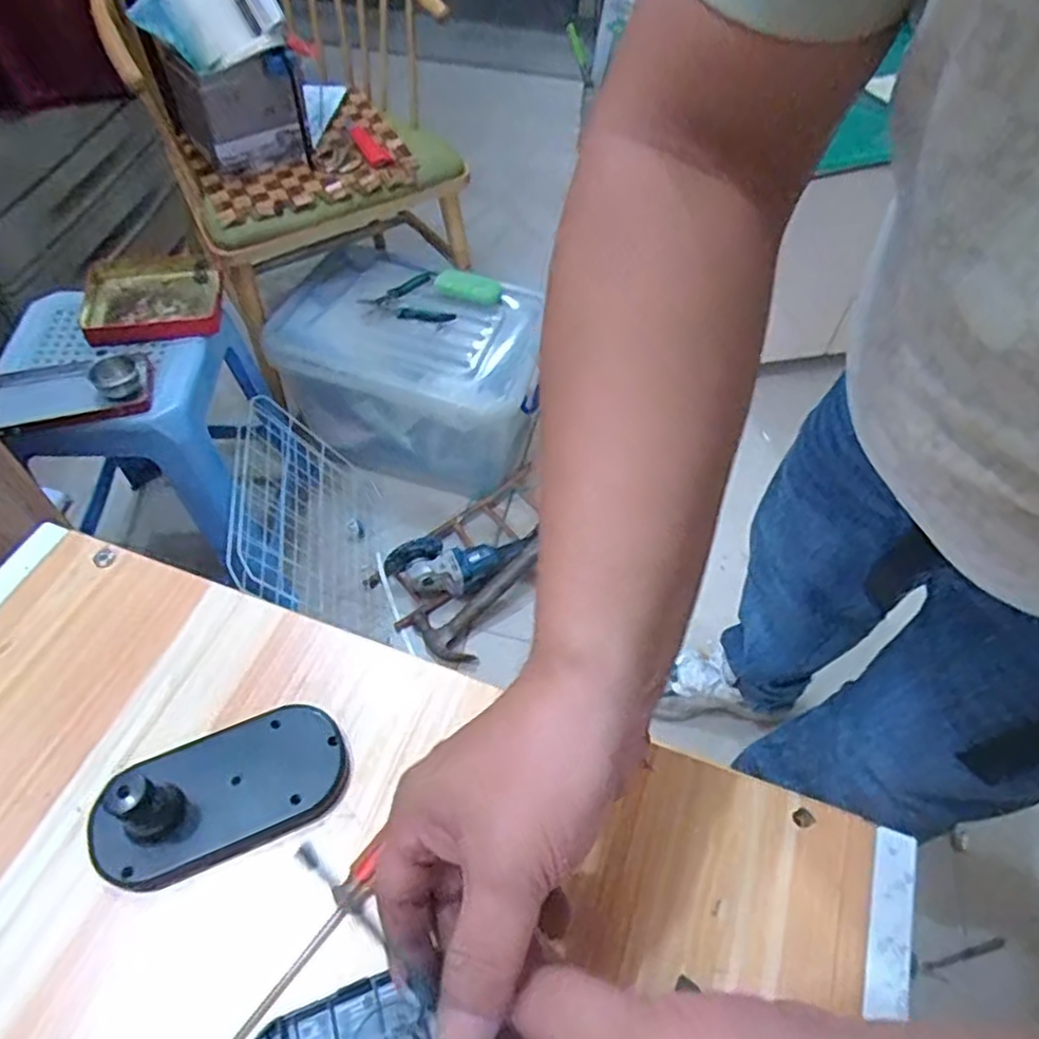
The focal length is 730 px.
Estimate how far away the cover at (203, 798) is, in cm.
37.0
